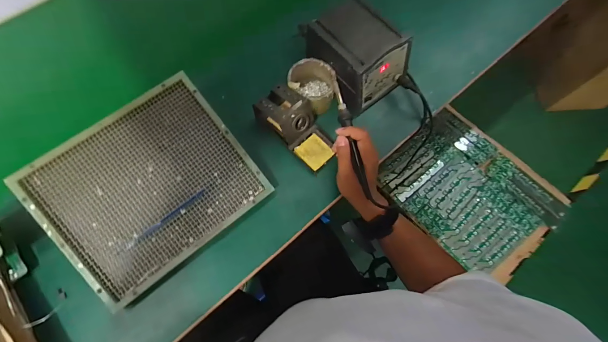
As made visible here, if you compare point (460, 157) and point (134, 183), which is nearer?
point (134, 183)

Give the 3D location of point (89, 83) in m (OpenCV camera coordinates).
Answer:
(-0.543, -0.221, 0.743)

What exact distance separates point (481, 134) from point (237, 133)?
0.84 m

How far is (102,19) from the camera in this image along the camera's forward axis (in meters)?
0.73

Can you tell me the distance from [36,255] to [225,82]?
566 mm

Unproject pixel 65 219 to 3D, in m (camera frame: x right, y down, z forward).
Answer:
(-0.355, 0.072, 0.436)

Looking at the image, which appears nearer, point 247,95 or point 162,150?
point 162,150

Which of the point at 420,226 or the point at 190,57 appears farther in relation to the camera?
the point at 420,226

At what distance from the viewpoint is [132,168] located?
1.527 feet

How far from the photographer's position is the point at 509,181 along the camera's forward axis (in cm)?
95.9

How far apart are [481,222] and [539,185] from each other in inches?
9.80

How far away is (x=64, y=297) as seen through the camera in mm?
462

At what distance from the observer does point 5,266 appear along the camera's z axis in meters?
0.45

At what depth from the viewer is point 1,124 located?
630mm

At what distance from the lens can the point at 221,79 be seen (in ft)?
2.71

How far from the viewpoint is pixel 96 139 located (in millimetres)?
454

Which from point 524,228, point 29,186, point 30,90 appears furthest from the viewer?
point 524,228

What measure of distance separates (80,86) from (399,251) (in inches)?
32.87

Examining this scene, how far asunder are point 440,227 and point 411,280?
0.49 m

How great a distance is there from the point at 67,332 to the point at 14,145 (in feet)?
1.48

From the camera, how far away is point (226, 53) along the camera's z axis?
0.81 meters

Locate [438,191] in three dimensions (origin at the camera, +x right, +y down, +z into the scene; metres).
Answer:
(0.442, 0.068, 0.961)

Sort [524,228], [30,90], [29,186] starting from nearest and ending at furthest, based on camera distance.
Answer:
1. [29,186]
2. [30,90]
3. [524,228]
